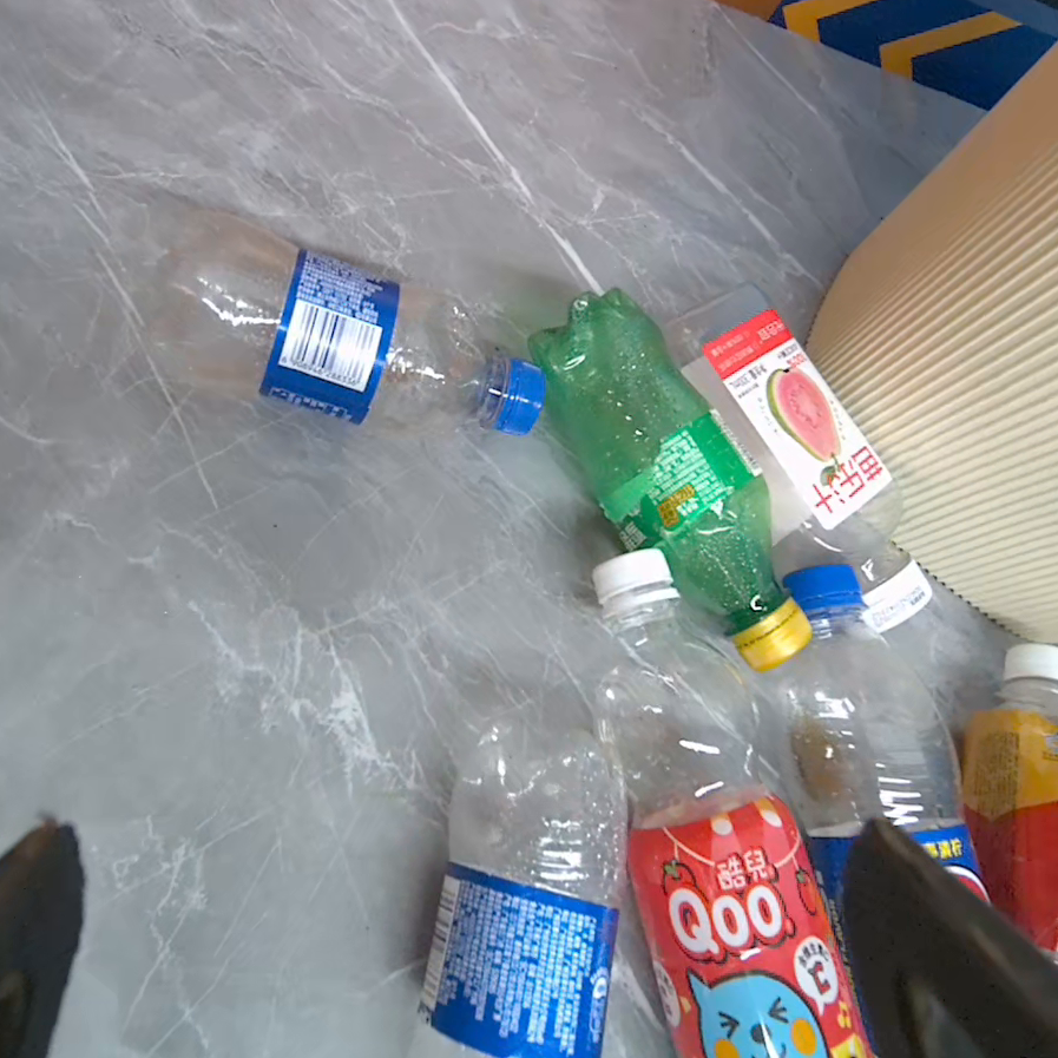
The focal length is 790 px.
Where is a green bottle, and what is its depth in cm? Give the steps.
Position in the image: (678, 486)
Opposite edges: (615, 525), (733, 443)
Size in the image = √((733 − 615)² + (525 − 443)²) = 144 px
Real size ≈ 5.7 cm
Depth = focal length × real size / size in the image = 790 × 5.7 / 144 = 31.3 cm
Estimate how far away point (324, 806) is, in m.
0.28
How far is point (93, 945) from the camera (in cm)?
24.9
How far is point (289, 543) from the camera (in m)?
0.32
